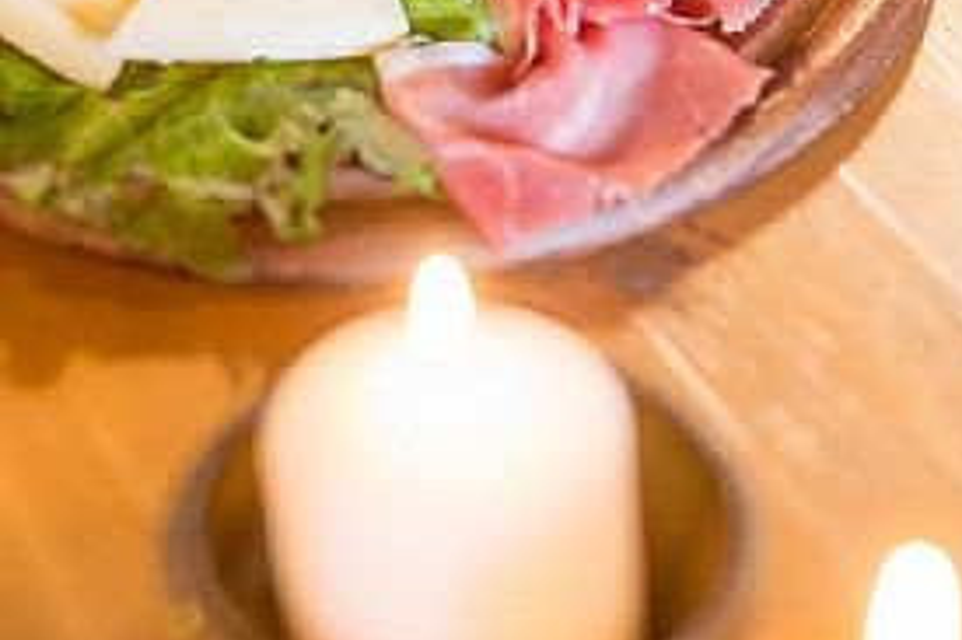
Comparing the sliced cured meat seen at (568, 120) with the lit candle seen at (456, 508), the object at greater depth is the sliced cured meat.
